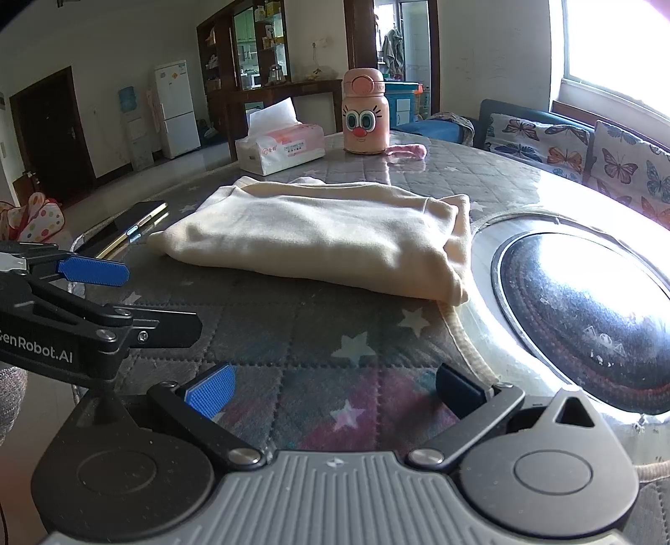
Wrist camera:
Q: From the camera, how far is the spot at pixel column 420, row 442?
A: About 13.3 centimetres
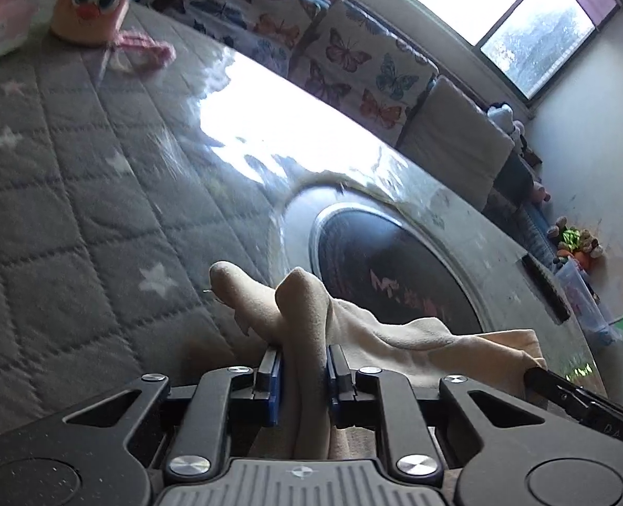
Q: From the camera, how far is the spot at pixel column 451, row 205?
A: About 64.1 centimetres
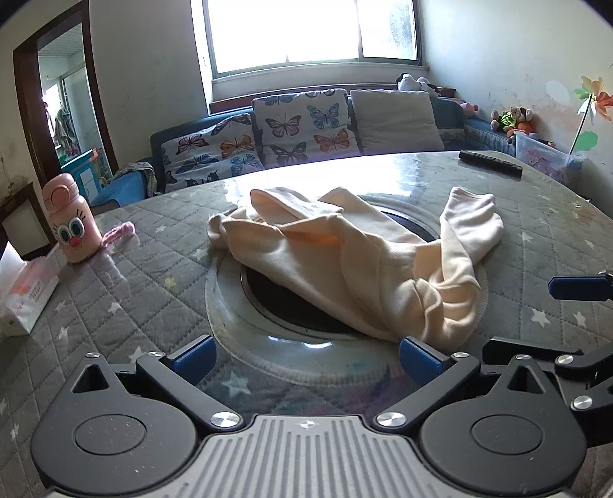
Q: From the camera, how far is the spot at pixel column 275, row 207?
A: About 34.0 centimetres
